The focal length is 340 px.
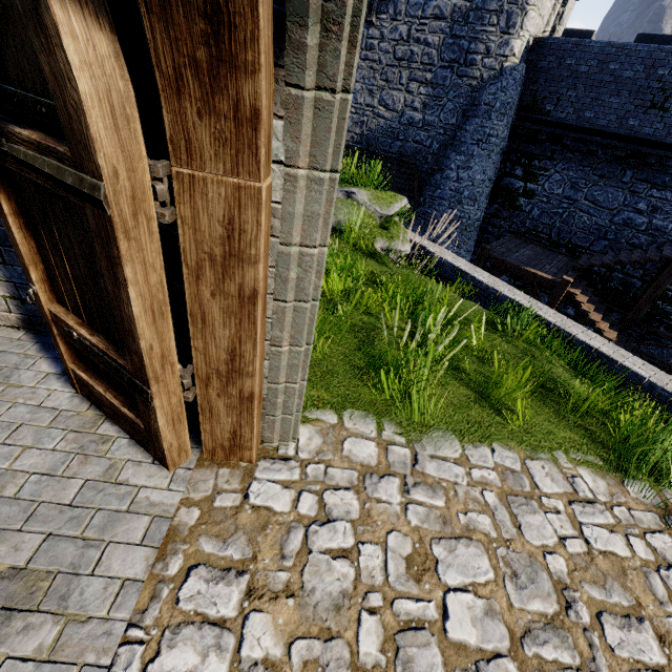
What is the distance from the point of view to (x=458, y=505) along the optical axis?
2.79 meters

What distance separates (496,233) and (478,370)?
1583cm

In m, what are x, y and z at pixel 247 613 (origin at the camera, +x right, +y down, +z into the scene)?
(-0.53, 1.66, 2.01)

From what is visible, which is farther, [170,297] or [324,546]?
[324,546]

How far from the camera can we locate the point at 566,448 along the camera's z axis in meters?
3.52

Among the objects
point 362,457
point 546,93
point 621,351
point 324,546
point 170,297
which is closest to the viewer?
point 170,297

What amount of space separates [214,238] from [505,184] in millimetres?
18370

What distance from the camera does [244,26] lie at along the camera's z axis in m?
1.11

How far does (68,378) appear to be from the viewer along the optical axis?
9.60 ft

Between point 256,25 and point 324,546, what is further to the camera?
point 324,546

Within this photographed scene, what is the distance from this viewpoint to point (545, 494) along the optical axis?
3039 millimetres

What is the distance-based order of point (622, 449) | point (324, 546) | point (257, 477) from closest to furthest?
point (324, 546)
point (257, 477)
point (622, 449)

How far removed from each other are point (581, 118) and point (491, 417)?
15.7 meters

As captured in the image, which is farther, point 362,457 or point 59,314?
point 362,457

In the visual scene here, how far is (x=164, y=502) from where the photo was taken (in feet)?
7.90

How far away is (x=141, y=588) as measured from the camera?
2006 mm

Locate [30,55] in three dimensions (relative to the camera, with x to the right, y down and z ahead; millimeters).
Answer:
(-1233, -1136, 1358)

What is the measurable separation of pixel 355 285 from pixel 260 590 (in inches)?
173

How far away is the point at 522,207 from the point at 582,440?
51.7ft

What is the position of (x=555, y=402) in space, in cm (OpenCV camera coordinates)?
(270, 82, 413)

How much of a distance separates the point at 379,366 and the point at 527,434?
1730mm

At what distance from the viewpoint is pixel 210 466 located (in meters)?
2.70

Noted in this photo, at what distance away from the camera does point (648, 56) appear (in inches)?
458
